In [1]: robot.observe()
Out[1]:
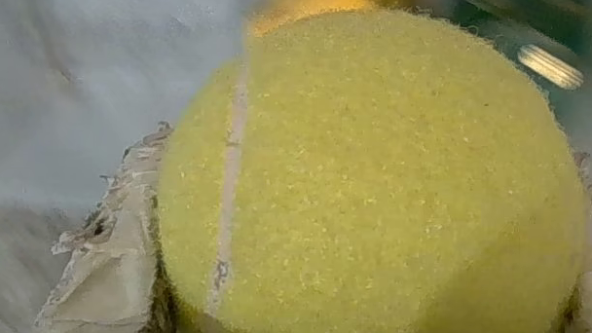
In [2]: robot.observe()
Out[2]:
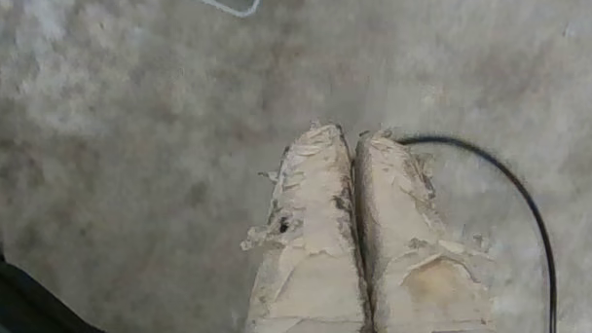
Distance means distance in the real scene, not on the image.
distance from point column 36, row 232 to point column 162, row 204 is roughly 12.5 cm
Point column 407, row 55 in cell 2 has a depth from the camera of 56.5 cm.
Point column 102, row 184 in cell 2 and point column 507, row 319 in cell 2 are 39.7 cm apart.
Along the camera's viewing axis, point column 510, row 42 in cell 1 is 21.2 cm out.
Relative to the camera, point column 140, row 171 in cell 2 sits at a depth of 58.1 cm.
